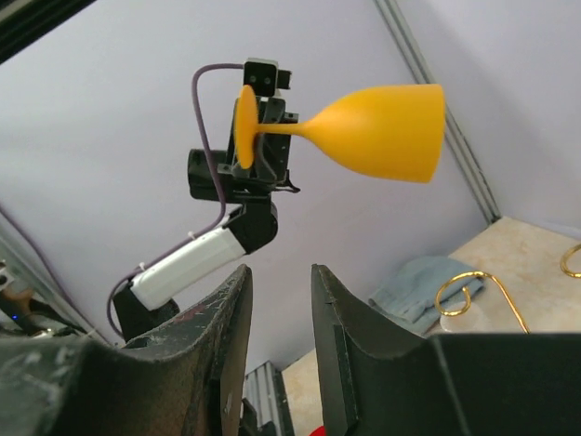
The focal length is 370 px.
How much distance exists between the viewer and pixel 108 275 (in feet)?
2.891

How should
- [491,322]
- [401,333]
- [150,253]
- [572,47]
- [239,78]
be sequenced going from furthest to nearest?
1. [150,253]
2. [239,78]
3. [491,322]
4. [572,47]
5. [401,333]

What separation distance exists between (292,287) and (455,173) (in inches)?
20.60

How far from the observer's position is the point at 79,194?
83.0cm

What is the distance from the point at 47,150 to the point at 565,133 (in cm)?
102.8

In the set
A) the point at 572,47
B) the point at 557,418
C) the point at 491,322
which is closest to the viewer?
the point at 557,418

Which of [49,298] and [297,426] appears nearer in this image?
[297,426]

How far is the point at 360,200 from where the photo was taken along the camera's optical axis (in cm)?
92.9

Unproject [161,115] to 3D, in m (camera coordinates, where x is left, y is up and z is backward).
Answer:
(0.288, 0.228, -0.812)

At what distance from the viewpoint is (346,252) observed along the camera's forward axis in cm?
95.9

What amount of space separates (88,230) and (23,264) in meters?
0.154

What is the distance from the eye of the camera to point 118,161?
2.702 ft

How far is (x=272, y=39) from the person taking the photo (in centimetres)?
80.6

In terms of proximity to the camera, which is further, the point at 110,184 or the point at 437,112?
the point at 110,184

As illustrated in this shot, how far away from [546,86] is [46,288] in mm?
1091

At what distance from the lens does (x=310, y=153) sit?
882mm

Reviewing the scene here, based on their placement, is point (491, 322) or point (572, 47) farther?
point (491, 322)

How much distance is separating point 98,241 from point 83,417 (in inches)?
37.03

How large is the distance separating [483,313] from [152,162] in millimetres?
781

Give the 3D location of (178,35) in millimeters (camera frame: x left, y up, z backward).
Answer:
(239, 391, -779)

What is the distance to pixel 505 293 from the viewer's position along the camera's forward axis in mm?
705

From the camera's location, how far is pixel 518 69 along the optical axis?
2.058 ft

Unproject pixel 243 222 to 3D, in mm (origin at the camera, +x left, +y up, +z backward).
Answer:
(67, -7, -517)
